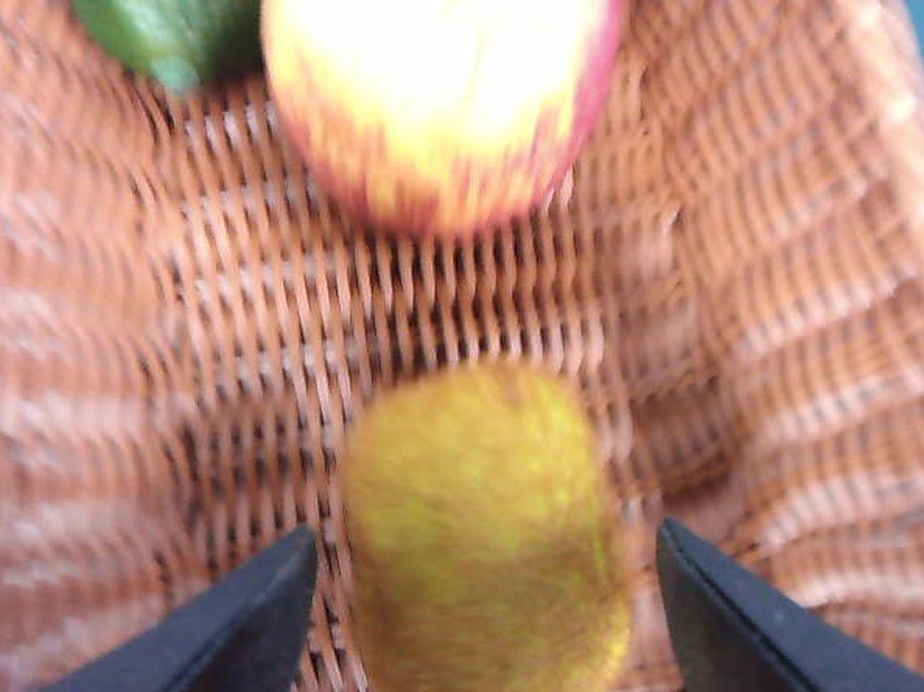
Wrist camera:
If pixels are streamed from the bottom row upward, does the brown kiwifruit arrive after the red-yellow apple?
no
Cutting away the image from the top down, is the brown kiwifruit gone before the green fruit at (184, 38)?
no
After a vertical flip of this frame, where would the green fruit at (184, 38) appear: right or left?
left
To stop the brown kiwifruit from being pushed sideways into the green fruit at (184, 38), which side of the brown kiwifruit should a stopper go on, left or right, as the camera sees it?
left
